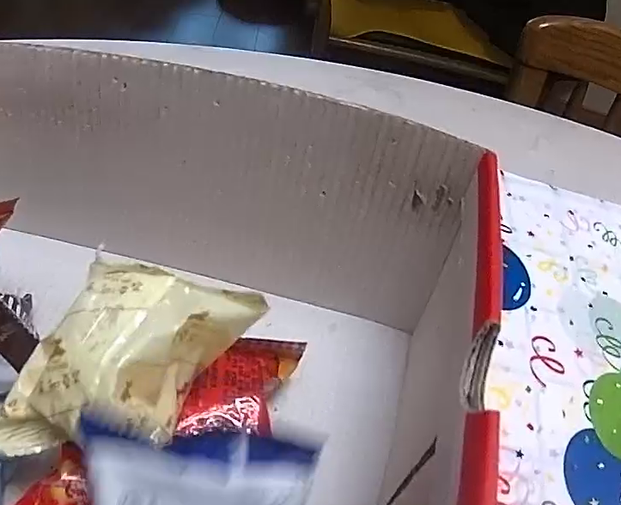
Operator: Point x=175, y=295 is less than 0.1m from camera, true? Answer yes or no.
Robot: No.
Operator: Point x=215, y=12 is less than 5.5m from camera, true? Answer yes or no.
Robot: Yes.
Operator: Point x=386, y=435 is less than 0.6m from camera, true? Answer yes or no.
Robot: Yes.
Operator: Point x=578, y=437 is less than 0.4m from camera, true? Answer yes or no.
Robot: Yes.
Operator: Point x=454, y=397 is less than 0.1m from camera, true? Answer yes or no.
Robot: No.
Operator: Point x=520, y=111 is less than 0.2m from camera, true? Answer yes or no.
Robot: No.
